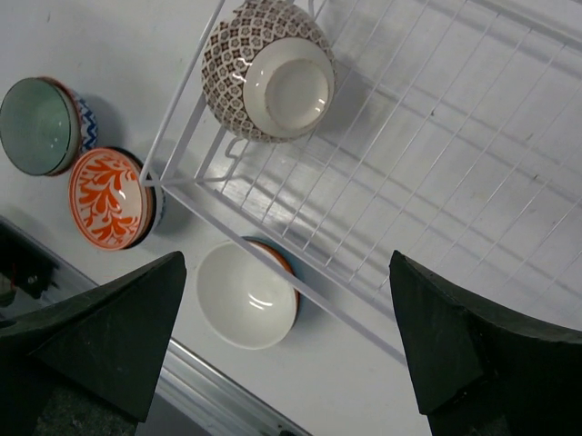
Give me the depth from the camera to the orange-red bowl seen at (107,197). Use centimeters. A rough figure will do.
44

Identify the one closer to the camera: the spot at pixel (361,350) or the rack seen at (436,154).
rack seen at (436,154)

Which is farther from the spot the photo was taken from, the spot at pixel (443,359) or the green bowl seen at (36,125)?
green bowl seen at (36,125)

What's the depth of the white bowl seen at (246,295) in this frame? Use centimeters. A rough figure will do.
41

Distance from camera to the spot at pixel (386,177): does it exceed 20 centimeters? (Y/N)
Y

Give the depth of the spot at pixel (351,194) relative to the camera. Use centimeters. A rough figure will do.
37

